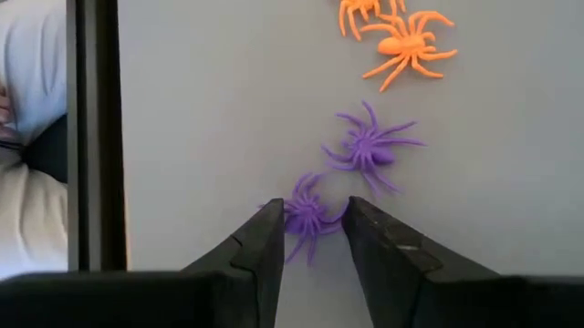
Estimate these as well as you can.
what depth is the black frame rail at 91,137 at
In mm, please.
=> about 126 millimeters
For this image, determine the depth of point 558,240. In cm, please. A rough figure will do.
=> about 9 centimeters
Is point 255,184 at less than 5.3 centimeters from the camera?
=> no
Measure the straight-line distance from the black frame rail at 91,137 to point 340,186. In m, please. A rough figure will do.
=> about 0.11 meters
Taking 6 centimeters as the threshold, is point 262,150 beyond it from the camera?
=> yes
